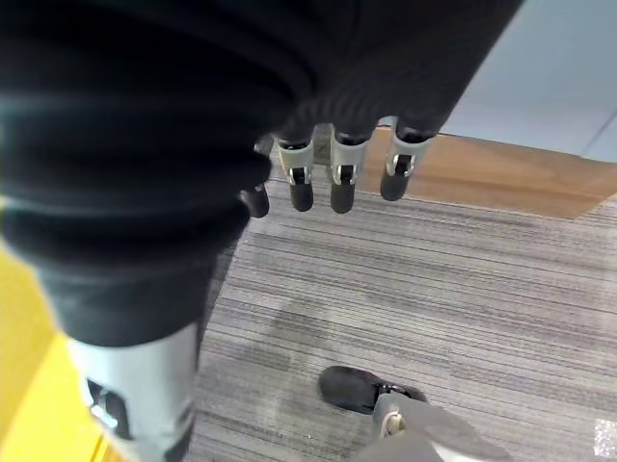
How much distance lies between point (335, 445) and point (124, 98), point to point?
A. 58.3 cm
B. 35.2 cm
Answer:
A
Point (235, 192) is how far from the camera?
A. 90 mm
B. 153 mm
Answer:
A
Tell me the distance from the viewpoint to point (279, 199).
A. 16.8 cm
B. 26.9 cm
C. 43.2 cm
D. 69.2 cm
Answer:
D
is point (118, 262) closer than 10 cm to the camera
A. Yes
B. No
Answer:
A
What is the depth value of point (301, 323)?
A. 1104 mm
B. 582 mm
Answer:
B
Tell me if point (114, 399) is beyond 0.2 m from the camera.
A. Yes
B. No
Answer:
B
